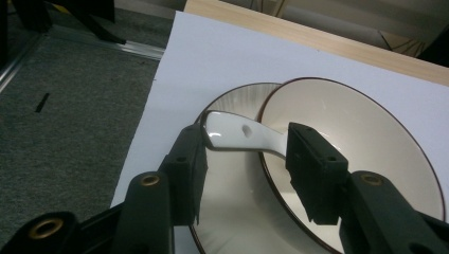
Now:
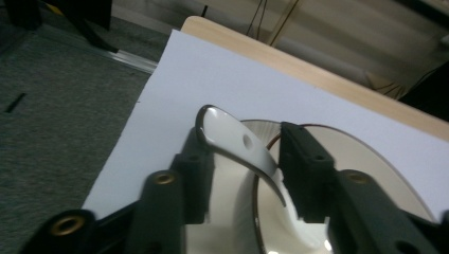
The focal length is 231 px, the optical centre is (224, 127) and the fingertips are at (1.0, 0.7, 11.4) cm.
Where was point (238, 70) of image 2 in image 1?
[242, 43]
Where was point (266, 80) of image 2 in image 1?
[270, 49]
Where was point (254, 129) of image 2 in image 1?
[259, 93]
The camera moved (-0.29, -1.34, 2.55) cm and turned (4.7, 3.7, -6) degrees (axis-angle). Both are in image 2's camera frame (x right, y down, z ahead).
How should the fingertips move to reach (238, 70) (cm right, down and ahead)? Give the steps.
Match in image 1: (242, 43)
Lens distortion: small
With the camera's turn undone = (242, 43) rotated by (-4.7, -3.7, 6) degrees = (234, 66)
Disparity in x = 234 - 238 = -4 px, too small to triangulate
Depth by eye ~ 27.5 cm
Right of the camera = (x - centre x) * depth / focal length = (238 - 224) * 27.5 / 231 = 1.7 cm
Down from the camera = (y - centre y) * depth / focal length = (70 - 127) * 27.5 / 231 = -6.8 cm
Offset = (right, down, depth) - fingertips = (1.7, -6.8, 27.5) - (1.0, 0.7, 11.4) = (0.7, -7.5, 16.1) cm
Between the fingers? no
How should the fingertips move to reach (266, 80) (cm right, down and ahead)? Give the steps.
Match in image 1: (270, 49)
Lens distortion: small
With the camera's turn undone = (270, 49) rotated by (-4.7, -3.7, 6) degrees = (260, 75)
Disparity in x = 260 - 266 = -6 px, too small to triangulate
Depth by eye ~ 28.3 cm
Right of the camera = (x - centre x) * depth / focal length = (266 - 224) * 28.3 / 231 = 5.1 cm
Down from the camera = (y - centre y) * depth / focal length = (80 - 127) * 28.3 / 231 = -5.8 cm
Offset = (right, down, depth) - fingertips = (5.1, -5.8, 28.3) - (1.0, 0.7, 11.4) = (4.1, -6.5, 16.9) cm
Between the fingers? no
